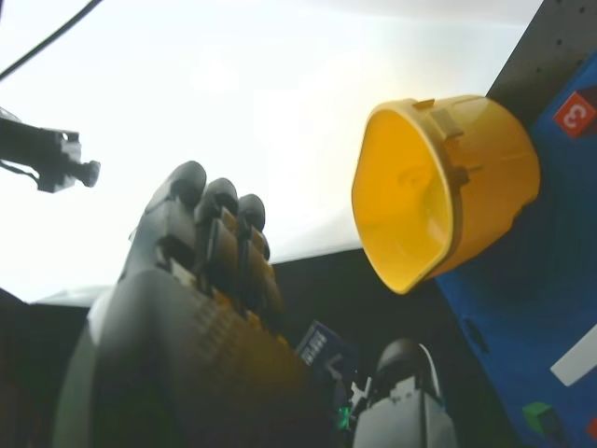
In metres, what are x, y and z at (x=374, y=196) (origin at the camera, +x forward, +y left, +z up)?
(0.458, -0.097, 0.081)

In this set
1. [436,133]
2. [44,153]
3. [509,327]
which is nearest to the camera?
[44,153]

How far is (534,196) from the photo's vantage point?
1.018 feet

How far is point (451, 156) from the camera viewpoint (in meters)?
0.260

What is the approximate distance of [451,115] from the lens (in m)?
0.278

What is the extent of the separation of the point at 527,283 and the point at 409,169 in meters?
0.198

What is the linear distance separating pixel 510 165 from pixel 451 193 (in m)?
0.080

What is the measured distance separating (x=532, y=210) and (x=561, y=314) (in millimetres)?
115

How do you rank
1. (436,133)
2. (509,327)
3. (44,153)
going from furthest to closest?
(509,327) > (436,133) > (44,153)

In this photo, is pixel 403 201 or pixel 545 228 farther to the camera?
pixel 403 201

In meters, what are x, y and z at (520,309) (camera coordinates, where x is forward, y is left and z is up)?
(0.384, -0.263, -0.067)

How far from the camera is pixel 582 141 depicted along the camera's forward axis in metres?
0.264

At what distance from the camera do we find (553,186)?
0.299 metres

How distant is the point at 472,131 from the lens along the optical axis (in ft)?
0.907

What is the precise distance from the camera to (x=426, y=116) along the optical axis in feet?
0.875

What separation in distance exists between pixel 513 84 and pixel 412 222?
0.206 metres

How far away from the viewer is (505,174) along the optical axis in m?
0.282

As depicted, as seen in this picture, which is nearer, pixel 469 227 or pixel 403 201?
pixel 469 227

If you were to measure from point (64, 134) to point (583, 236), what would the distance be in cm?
41.7

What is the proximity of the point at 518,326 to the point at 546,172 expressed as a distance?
199mm

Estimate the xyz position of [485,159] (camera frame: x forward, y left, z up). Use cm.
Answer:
(27.4, -15.7, 8.3)

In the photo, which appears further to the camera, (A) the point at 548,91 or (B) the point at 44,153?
(A) the point at 548,91

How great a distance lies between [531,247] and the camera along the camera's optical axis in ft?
1.125
